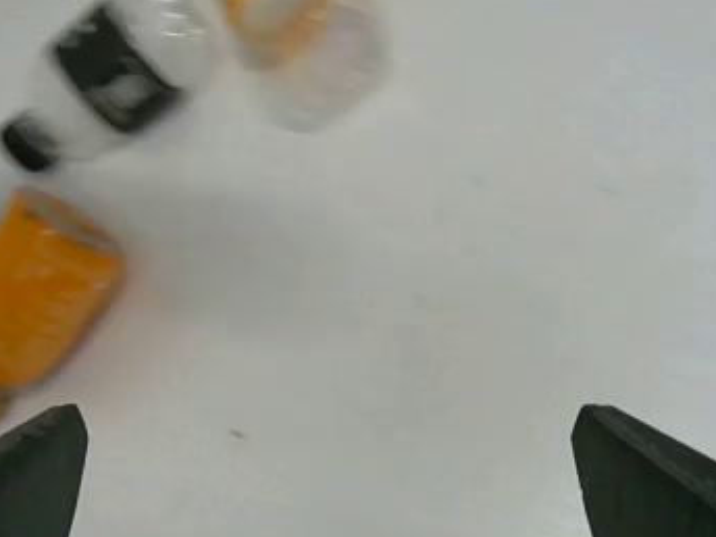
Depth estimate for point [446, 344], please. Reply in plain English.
From where the picture was taken, point [446, 344] is about 37.0 centimeters away.
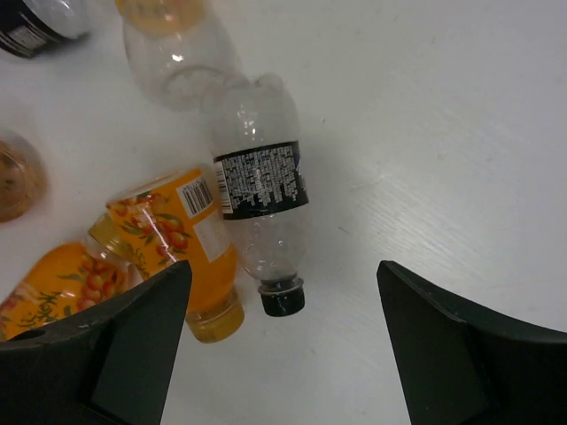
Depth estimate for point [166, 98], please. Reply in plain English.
From where the picture was taken, point [166, 98] is about 26.2 centimeters away.
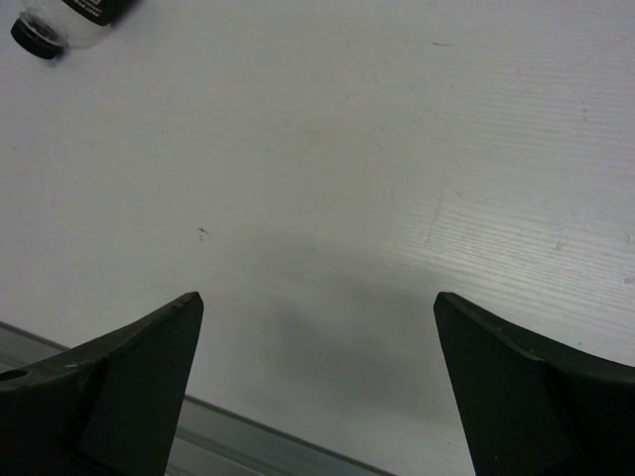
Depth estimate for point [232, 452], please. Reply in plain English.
From where the picture was taken, point [232, 452] is about 26.3 centimeters away.
